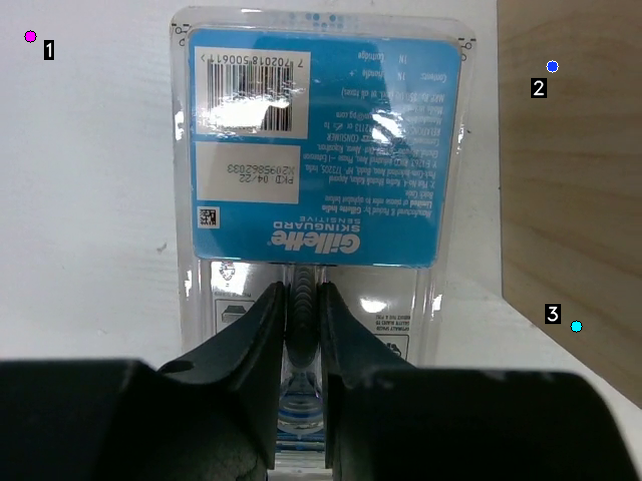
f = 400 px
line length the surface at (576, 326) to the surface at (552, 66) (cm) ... 7.8
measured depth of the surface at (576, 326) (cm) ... 11.9
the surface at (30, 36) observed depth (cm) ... 13.1
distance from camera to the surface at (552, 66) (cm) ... 11.3
